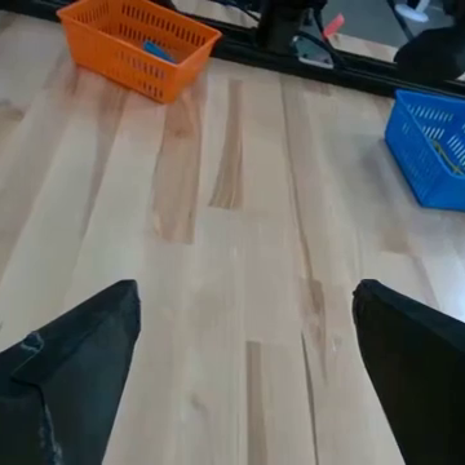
**Question:** camera view, up or down, to get the fingers pointed at the orange rectangular plastic basket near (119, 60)
**Answer:** up

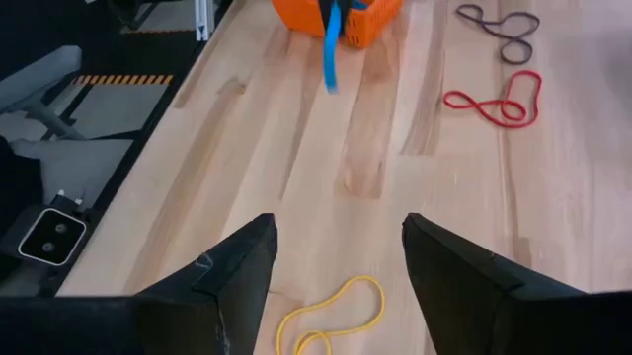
**Question:** camera view, up or down, to get the fingers pointed at the orange rectangular plastic basket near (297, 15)
**Answer:** up

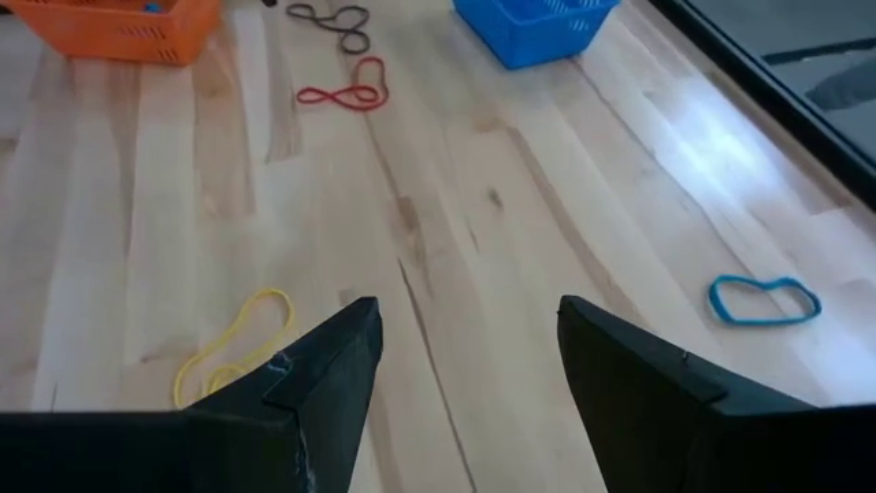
**Question:** camera view, up or down, to get the fingers pointed at the blue basket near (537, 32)
**Answer:** up

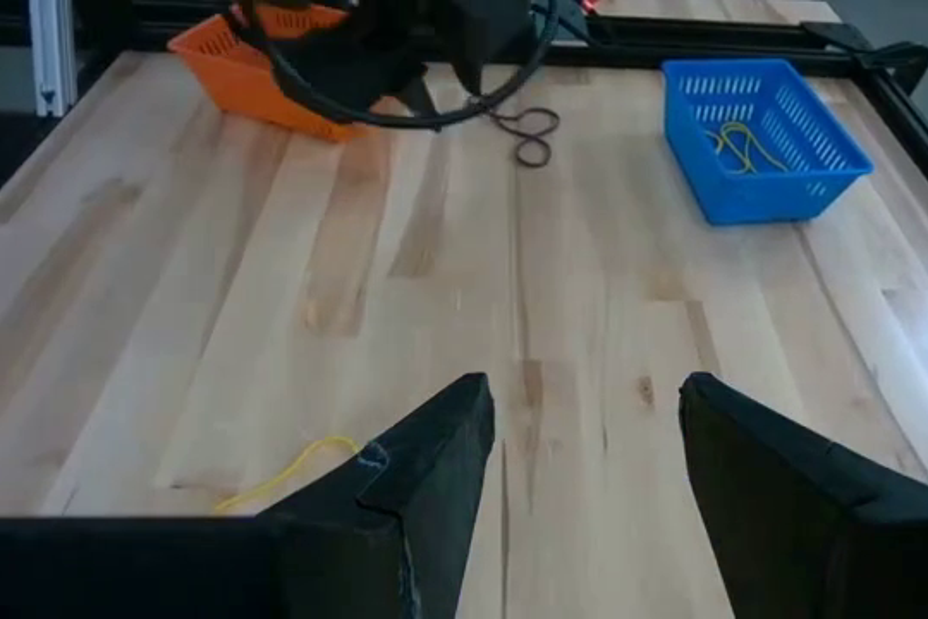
**Question:** camera view, up or down, to get the fingers pointed at the orange rectangular plastic basket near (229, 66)
**Answer:** up

